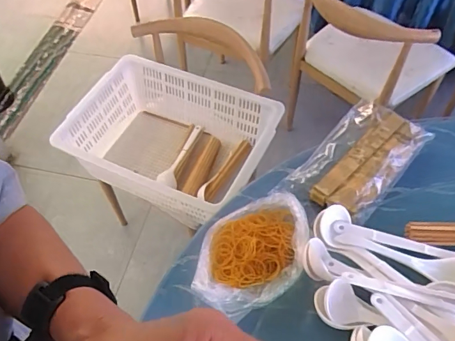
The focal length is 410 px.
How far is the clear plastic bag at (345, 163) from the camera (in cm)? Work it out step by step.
Endpoints: (390, 108), (308, 211)
Real size: about 27.5 cm
Apparent size = sqrt((390 - 308)^2 + (211 - 108)^2) = 132 px
Distance from the camera = focal length * real size / apparent size = 410 * 27.5 / 132 = 85.4 cm
